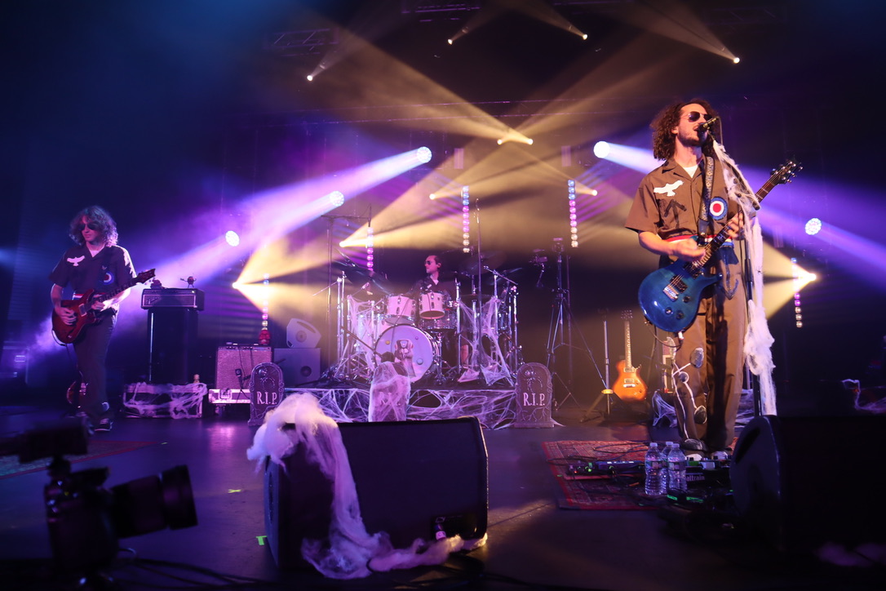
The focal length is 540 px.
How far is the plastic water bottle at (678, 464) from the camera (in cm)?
286.5
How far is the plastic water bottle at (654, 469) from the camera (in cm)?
291.6
